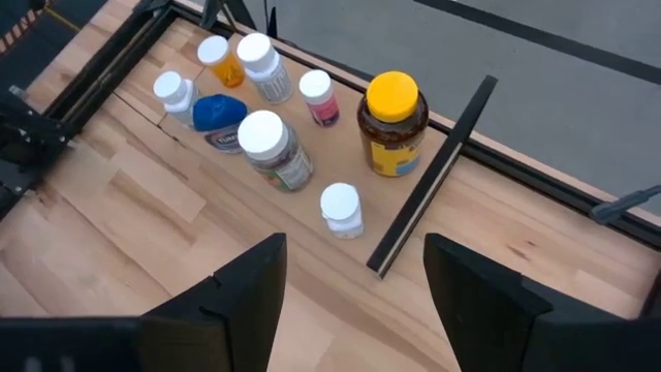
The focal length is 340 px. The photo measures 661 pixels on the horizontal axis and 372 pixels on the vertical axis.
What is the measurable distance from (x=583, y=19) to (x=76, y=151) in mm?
1842

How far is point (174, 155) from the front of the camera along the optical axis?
1.827 ft

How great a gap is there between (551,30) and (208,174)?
1.577 metres

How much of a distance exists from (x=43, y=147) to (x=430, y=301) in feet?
2.223

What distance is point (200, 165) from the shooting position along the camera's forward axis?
541 millimetres

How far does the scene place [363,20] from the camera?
1.621 metres

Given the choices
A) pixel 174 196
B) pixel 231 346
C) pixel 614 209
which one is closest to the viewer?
pixel 231 346

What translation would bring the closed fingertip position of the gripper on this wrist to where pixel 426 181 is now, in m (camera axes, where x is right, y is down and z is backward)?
(0.070, -0.024, -0.165)

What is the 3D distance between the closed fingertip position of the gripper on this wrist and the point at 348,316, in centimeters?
35.1

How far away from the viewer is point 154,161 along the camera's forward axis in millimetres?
561

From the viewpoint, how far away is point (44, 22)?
140.7 cm

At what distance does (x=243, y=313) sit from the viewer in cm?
6.6

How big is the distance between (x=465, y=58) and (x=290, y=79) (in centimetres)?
120.9

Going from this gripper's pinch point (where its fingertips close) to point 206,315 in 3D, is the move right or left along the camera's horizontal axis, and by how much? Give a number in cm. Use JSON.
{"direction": "left", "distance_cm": 3.2}

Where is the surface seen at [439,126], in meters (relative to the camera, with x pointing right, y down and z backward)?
(0.156, -0.085, -0.468)

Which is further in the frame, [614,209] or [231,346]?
[614,209]

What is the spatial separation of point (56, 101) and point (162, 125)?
0.896 feet

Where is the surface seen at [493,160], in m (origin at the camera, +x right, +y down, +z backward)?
(0.218, -0.035, -0.440)

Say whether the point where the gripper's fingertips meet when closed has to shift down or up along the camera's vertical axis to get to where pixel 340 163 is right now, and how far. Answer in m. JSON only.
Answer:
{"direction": "up", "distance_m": 0.050}

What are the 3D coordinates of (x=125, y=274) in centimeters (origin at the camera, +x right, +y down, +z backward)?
(-30.5, 13.1, -50.5)

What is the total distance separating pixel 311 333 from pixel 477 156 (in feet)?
1.045

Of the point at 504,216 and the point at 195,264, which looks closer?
the point at 504,216

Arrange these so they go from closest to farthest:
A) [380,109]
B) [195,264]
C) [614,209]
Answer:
1. [380,109]
2. [614,209]
3. [195,264]

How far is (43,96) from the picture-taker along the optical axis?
0.658 meters

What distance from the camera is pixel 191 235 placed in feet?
1.657

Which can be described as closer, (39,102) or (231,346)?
(231,346)

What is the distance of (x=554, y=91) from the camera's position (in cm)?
132.3
